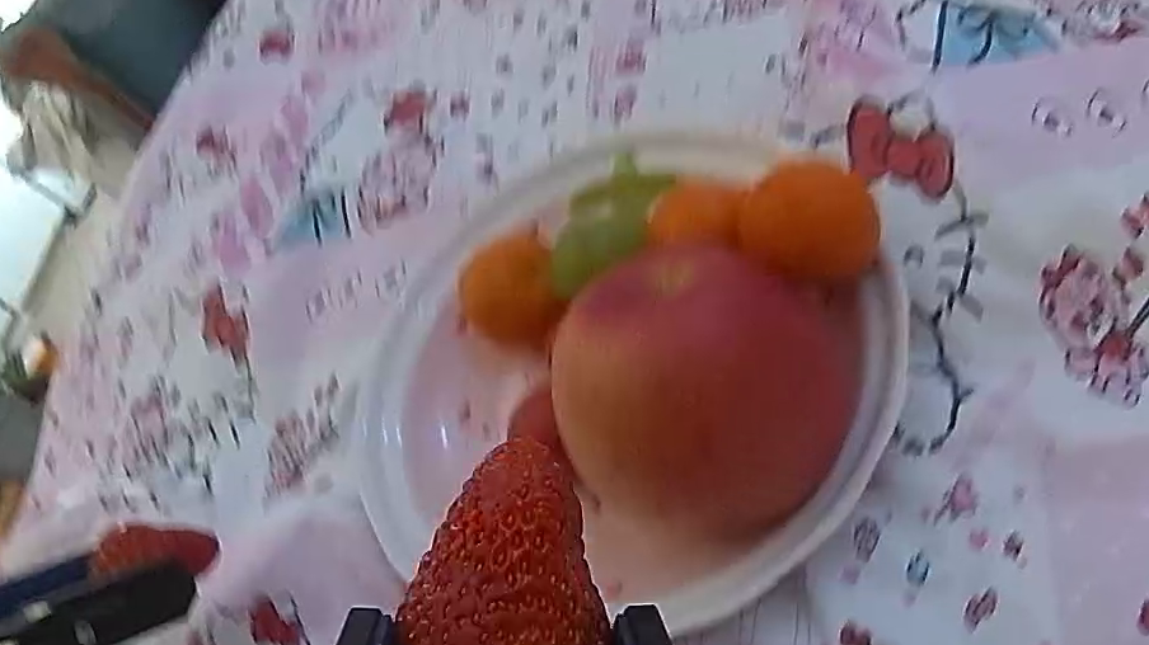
Suppose the red apple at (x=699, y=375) is pushed on its right side, camera view. Does it slide toward the strawberry at (x=502, y=627)?
yes
With a depth crop keeping only points closer than some threshold, which of the strawberry at (x=502, y=627) or the red apple could be kept while the other is removed?
the strawberry
In a pixel editor, which arrow, left or right, would you hold to drag a marker placed on the red apple over to the strawberry at (x=502, y=627)?
left
Would the strawberry at (x=502, y=627) need a longer hook than the red apple to pull it in to the camera?
no
Looking from the bottom of the picture upward, is the strawberry at (x=502, y=627) seen earlier than the red apple?
yes
